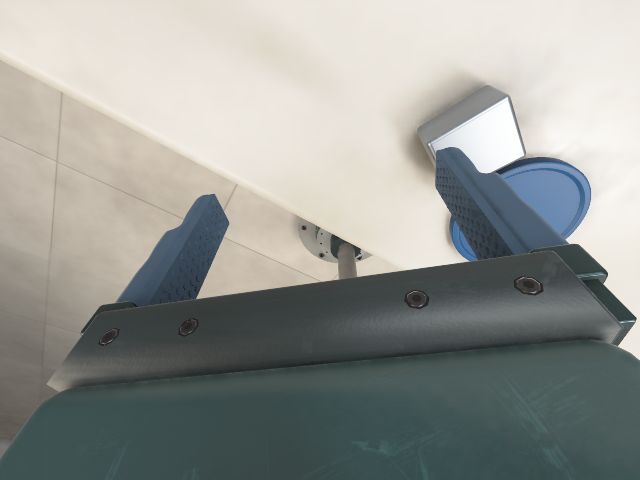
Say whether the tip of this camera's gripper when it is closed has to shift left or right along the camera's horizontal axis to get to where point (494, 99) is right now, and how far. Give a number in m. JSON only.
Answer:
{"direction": "right", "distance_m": 0.099}

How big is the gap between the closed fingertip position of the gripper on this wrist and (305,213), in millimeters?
103

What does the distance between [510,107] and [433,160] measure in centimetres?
4.9

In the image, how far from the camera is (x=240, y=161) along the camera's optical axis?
223 millimetres

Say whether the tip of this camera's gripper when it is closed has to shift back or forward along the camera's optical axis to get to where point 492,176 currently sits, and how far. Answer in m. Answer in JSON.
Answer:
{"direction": "back", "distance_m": 0.042}

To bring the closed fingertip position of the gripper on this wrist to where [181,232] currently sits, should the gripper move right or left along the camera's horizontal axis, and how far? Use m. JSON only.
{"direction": "left", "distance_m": 0.061}

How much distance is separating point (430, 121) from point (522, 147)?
2.29 inches

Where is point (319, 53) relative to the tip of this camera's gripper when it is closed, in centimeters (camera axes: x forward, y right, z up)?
(2.8, -0.2, 8.8)

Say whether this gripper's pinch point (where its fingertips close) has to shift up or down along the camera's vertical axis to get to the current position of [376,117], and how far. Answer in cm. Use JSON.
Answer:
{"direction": "up", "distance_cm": 5.8}

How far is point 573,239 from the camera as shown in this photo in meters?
0.264

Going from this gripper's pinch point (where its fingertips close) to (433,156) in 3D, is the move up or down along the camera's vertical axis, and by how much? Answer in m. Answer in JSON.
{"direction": "up", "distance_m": 0.028}

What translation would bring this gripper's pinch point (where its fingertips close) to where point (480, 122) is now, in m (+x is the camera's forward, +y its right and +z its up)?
(0.023, 0.093, 0.044)

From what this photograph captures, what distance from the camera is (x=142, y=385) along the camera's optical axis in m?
0.058

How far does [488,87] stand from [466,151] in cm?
4.1

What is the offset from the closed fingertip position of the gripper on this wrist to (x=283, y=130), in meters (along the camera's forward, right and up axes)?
(0.057, -0.028, 0.052)

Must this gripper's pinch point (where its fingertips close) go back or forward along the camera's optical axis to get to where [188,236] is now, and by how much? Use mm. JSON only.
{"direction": "back", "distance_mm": 26}

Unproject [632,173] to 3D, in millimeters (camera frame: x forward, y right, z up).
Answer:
(224, 238, 51)

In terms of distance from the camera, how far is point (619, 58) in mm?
177

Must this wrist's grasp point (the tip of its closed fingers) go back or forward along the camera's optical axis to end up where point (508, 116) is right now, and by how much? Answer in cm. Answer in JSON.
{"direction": "forward", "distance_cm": 2.0}

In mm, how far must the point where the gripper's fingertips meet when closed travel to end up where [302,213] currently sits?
104
